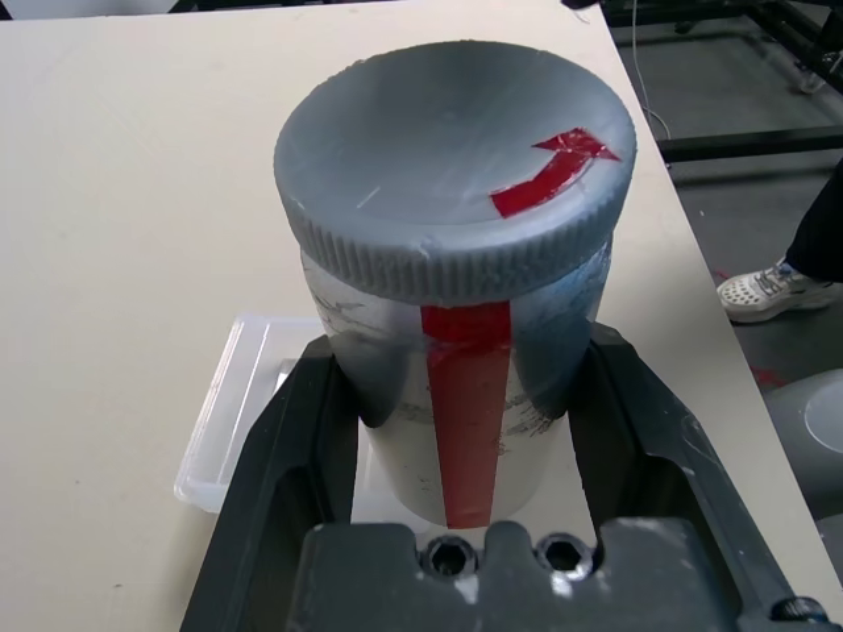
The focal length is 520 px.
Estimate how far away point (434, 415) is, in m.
0.090
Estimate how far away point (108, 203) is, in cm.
36.7
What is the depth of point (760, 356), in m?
1.137
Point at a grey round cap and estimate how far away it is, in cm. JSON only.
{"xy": [452, 171], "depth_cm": 6.7}
